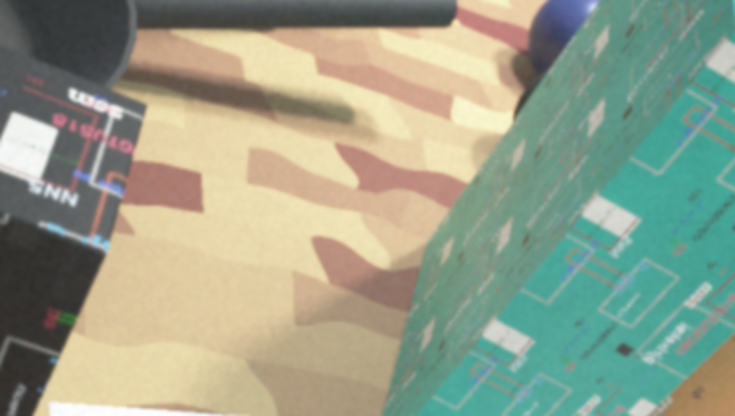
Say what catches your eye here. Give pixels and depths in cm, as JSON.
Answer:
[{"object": "box", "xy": [648, 197], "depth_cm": 33.4}]

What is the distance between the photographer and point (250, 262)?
47.9cm

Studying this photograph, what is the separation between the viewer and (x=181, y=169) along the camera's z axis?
502 millimetres

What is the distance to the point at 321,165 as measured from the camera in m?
0.554

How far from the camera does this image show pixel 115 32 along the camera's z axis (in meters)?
0.485
